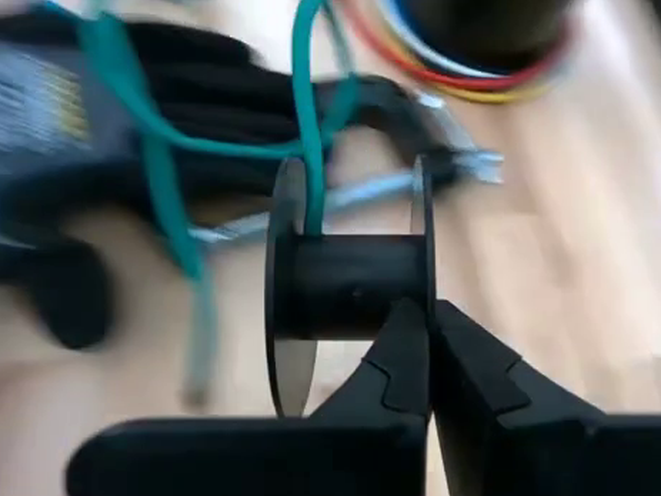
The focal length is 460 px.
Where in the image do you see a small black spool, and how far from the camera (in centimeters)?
(349, 283), 10.7 centimeters

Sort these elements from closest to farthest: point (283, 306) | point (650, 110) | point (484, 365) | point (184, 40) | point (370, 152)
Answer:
point (484, 365) < point (283, 306) < point (184, 40) < point (370, 152) < point (650, 110)

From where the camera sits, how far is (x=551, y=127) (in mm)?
260

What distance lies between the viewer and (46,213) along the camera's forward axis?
0.179 m

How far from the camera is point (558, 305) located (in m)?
0.216

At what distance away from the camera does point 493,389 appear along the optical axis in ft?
0.204

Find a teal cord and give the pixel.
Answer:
(307, 97)

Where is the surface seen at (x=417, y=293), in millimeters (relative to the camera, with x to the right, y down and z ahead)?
(20, 11, 106)

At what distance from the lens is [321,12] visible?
10.80 inches

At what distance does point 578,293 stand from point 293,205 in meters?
0.173

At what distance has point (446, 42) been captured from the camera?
0.844ft

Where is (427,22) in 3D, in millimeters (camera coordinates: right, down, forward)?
(56, -128, 256)

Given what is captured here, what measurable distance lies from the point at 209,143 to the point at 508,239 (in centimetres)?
14.9

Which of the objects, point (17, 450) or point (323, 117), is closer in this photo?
point (17, 450)

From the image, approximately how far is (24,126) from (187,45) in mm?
75

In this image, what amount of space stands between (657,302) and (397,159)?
0.153 metres

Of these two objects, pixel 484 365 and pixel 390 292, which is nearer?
pixel 484 365

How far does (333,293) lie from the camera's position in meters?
0.107

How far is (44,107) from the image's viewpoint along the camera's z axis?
187 mm
